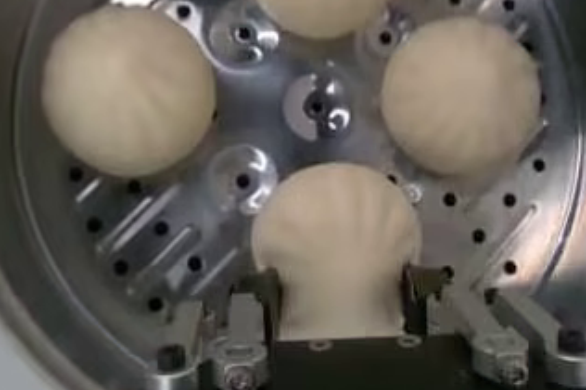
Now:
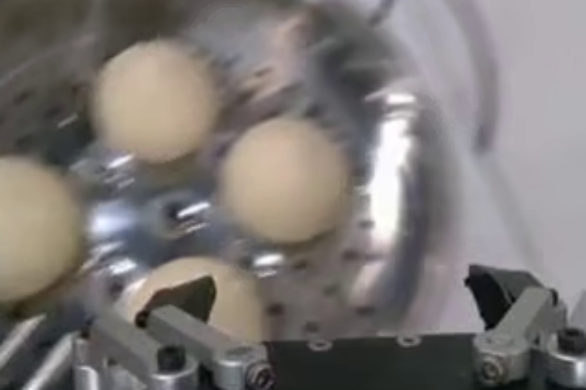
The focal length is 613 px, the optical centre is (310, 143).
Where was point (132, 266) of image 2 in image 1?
[263, 162]
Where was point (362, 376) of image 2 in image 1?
on the gripper
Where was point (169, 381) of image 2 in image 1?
on the gripper
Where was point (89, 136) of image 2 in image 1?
out of view
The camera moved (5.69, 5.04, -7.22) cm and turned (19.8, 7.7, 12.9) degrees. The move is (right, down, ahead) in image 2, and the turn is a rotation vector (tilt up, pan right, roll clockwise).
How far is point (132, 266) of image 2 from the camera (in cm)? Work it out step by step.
Same point in image 1: (263, 162)
Lens distortion: small
Without the rotation = (263, 162) rotated by (-19.8, -7.7, -12.9) degrees = (203, 408)
Shift in y = 408 - 266 = 142 px
Pixels from centre = 408 - 143 = 265 px
Depth = (focal length * move down - pixels from centre * move ahead) / shift = (613 * 5.04 - 265 * (-7.22)) / 142 = (3089.52 - (-1913.3)) / 142 = 5002.82 / 142 = 35.2 cm
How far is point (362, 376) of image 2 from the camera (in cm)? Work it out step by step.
Same point in image 1: it moves with the camera, so can't triangulate
Depth ~ 15.1 cm
